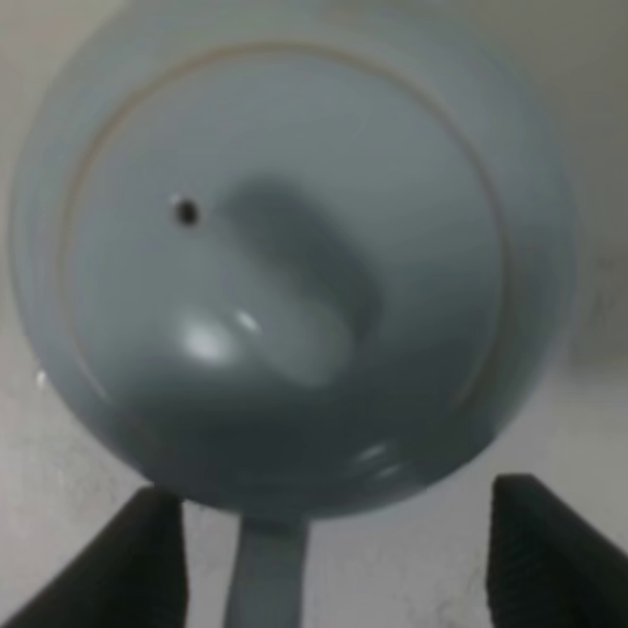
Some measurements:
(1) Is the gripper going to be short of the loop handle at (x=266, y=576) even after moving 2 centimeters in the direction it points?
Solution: yes
